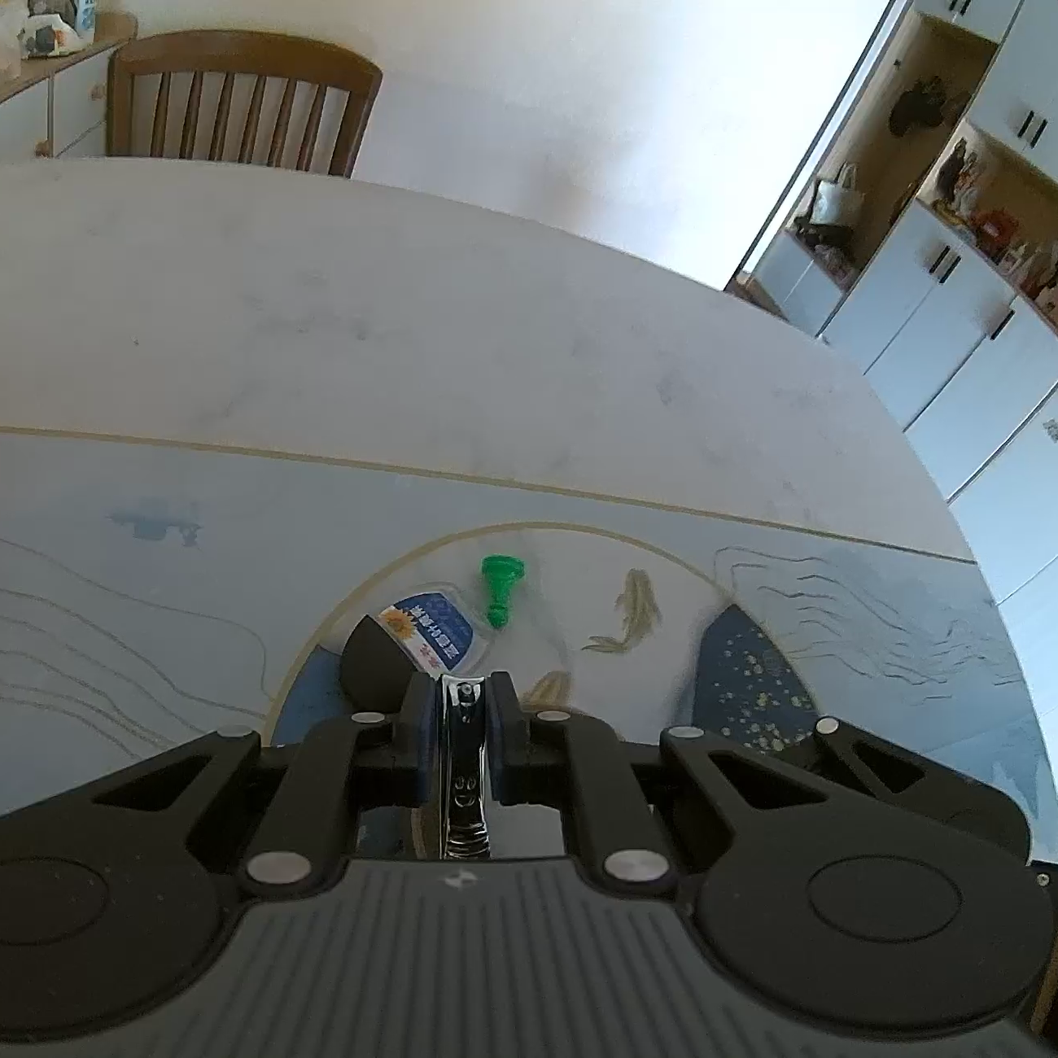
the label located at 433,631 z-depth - 7.6 inches
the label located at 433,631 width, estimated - 1.1 inches
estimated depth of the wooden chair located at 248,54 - 27.0 inches
